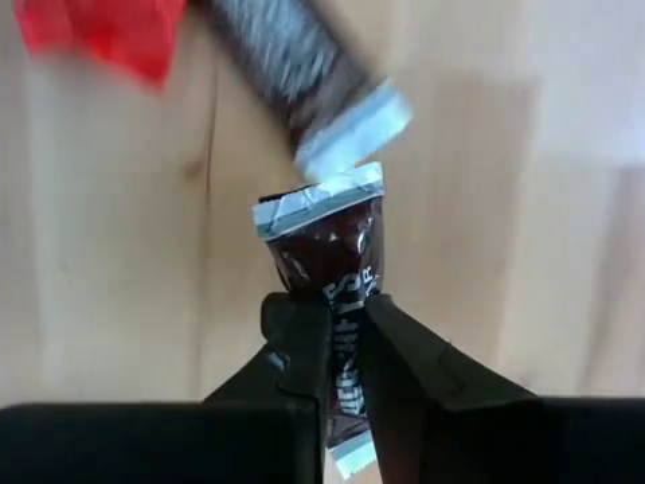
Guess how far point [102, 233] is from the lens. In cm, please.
About 11.5 centimetres.
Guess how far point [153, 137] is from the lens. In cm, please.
About 11.2 centimetres.
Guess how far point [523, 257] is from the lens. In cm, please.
About 13.3 centimetres.
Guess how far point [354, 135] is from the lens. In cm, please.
About 11.6 centimetres.
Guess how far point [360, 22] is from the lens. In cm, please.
About 11.3 centimetres.
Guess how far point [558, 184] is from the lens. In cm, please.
About 13.0 centimetres.
